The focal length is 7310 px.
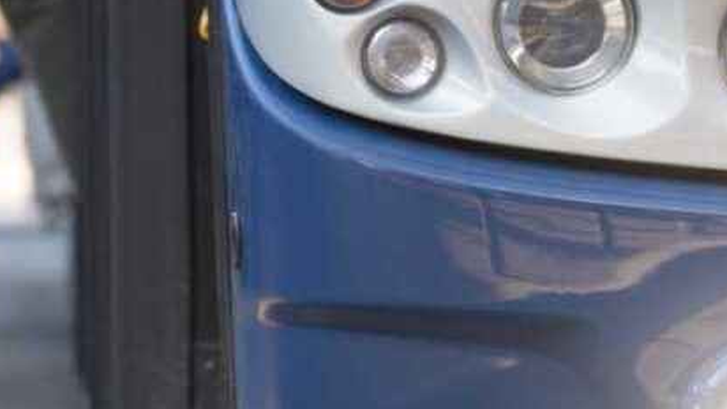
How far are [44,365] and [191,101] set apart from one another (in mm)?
11043

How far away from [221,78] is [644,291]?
498 millimetres

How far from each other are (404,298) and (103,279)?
1003 mm

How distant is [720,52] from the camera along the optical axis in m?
6.11

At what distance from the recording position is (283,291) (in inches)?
242

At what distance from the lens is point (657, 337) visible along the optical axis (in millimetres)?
6055

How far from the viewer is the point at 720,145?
6.08m

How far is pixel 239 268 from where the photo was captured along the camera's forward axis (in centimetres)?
625

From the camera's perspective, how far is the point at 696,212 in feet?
19.8

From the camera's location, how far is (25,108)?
17064mm

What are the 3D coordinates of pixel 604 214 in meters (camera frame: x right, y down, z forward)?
(0.20, 0.01, 6.05)

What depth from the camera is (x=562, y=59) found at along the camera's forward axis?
6.12m

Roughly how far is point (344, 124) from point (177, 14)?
2.76 feet

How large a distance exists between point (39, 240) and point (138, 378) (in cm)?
1786

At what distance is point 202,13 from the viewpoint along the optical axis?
6.92 metres

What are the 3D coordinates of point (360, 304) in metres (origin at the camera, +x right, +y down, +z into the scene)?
(0.00, 0.08, 6.09)

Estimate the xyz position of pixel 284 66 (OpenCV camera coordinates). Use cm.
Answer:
(-7, -12, 620)

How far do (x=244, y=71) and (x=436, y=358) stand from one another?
1.09 ft
